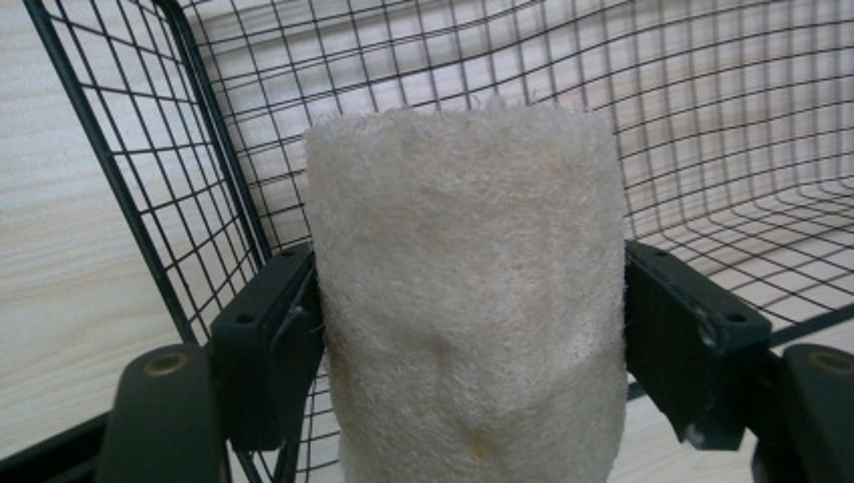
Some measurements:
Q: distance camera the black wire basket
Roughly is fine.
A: That's 21 cm.
